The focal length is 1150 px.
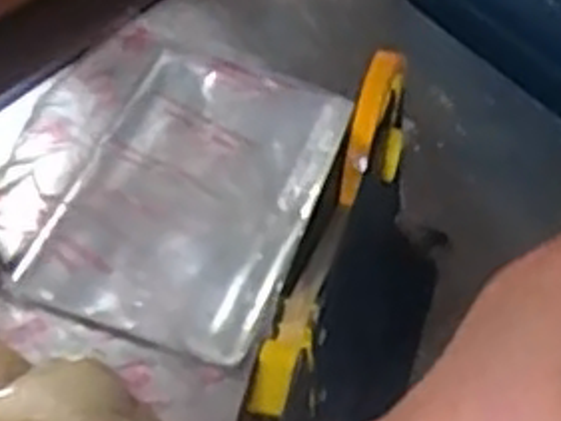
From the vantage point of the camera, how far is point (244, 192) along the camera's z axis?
64.3 cm

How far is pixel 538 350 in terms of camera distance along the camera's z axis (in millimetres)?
269

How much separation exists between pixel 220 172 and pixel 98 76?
0.102 m

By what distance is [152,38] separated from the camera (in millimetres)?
716

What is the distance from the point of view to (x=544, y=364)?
0.878ft

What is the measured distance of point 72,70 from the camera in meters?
0.702

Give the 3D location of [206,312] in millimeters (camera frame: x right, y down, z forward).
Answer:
(-38, 53, 601)

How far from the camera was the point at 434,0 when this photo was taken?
75.5 cm

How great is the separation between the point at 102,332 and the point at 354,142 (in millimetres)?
183

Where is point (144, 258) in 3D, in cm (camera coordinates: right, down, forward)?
(-7.1, 2.5, 61.2)

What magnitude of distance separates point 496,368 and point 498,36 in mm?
505

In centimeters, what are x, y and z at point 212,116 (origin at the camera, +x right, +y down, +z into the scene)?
(-3.9, -5.4, 67.7)

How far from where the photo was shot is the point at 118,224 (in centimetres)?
62.1

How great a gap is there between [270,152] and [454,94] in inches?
4.73

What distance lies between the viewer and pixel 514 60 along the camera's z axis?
2.453 ft

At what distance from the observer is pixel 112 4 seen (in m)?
0.736
